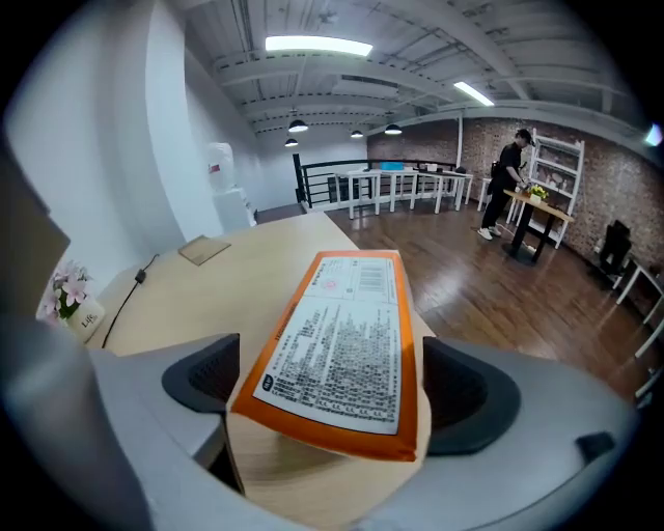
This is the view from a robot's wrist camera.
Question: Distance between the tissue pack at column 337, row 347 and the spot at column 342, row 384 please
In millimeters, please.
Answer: 23 mm

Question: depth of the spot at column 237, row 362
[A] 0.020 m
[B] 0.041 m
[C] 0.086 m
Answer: C

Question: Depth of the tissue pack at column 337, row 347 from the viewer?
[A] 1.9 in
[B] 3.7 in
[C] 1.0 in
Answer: B

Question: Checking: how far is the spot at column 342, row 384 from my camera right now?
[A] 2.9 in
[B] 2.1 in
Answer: A

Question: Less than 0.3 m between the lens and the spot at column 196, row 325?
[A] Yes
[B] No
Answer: A

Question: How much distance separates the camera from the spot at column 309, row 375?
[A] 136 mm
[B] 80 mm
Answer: B

